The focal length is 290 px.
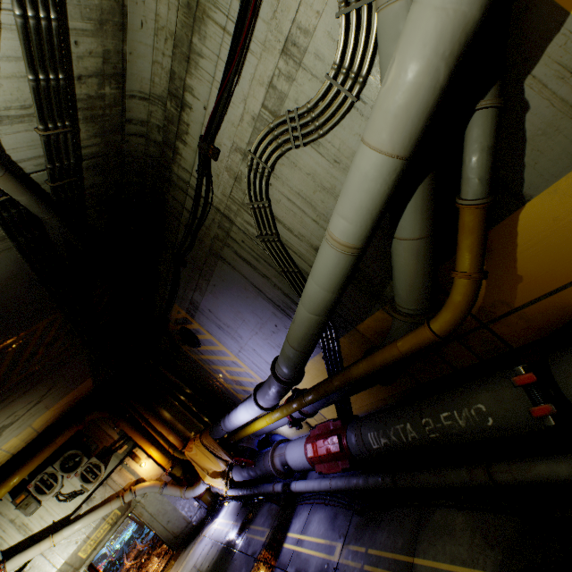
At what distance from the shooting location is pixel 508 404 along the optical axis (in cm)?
308

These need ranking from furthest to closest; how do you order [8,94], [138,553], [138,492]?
[138,553], [138,492], [8,94]

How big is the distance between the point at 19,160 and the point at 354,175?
443 cm

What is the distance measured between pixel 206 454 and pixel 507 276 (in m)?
11.2

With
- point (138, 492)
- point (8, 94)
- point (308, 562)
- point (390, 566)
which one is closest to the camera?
point (8, 94)

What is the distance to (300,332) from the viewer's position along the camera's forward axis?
4.11 metres

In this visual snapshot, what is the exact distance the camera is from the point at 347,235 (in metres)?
2.90

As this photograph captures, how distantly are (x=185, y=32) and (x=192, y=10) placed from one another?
278 millimetres

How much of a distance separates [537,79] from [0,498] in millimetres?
16670

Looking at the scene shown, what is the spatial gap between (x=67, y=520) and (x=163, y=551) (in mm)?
4799

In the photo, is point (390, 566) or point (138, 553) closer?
point (390, 566)

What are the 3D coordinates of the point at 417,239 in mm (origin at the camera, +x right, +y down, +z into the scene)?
(1415, -494, 3070)

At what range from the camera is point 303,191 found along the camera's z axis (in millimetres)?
4250

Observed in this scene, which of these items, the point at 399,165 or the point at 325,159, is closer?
the point at 399,165

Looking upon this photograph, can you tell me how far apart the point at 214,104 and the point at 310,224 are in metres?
2.26

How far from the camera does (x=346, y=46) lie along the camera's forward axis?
120 inches

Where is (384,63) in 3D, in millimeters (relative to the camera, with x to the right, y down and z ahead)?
(844, -1907, 2445)

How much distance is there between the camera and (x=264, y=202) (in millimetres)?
4590

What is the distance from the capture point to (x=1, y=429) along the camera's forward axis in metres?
8.46

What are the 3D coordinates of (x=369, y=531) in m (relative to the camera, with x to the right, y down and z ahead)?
(1.26, 3.71, 4.32)

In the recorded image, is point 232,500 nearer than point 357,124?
No

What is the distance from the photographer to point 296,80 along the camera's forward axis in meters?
3.49

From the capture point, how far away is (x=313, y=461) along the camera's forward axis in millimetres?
6195
